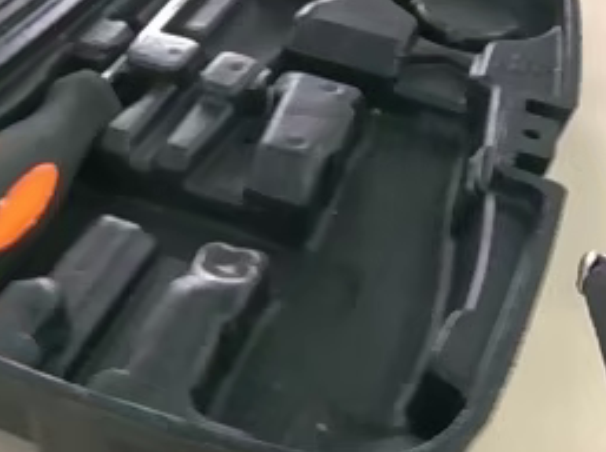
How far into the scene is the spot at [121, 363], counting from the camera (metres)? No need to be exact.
~0.17 m
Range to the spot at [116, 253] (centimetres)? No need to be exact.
~20 cm
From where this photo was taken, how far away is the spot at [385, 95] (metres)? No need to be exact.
~0.27 m
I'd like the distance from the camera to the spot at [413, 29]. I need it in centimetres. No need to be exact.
~28 cm
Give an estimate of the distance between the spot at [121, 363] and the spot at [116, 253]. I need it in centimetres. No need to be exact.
~4 cm
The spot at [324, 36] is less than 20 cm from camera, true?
No
